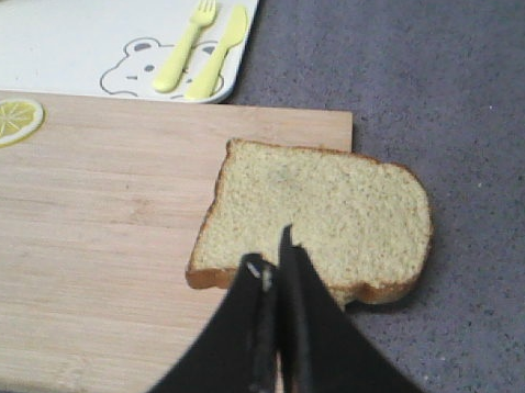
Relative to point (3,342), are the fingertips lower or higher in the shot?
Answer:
higher
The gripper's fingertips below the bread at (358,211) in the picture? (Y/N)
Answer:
Y
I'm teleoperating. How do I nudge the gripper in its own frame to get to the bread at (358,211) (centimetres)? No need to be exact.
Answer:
5 to the right, 9 down and 21 forward
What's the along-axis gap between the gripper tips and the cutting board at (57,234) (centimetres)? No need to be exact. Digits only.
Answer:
22
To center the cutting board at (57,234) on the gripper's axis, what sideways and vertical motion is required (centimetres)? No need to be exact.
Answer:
14 to the left and 11 down
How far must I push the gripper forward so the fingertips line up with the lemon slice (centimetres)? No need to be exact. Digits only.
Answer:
32
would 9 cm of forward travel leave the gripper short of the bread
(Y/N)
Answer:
Y
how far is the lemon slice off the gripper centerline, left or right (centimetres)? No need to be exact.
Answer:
22 to the left
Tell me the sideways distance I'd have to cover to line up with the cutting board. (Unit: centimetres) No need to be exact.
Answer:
14 to the left
